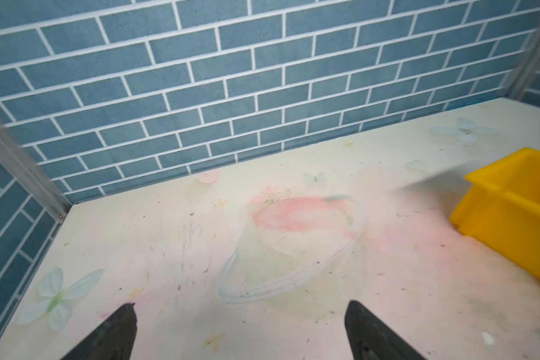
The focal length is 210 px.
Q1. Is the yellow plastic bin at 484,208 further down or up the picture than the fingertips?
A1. up

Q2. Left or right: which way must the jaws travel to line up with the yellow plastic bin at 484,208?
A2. right

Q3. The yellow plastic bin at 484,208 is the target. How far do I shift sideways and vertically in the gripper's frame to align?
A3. right 30.2 cm and down 5.7 cm

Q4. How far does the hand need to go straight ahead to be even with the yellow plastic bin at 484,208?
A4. 15.2 cm

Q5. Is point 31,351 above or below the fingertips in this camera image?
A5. below

